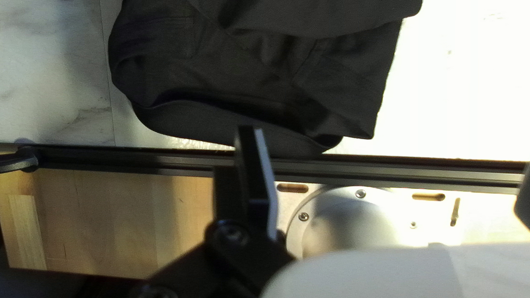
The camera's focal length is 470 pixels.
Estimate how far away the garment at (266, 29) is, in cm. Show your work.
True size ≈ 21.5 cm
Edge pixels: (112, 29), (399, 29)
Size in pixels = 399 - 112 = 287 px
Distance from the camera = focal length * true size / size in pixels = 470 * 21.5 / 287 = 35.2 cm
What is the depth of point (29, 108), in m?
0.457
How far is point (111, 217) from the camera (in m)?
0.498
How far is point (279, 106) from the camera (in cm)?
39.1
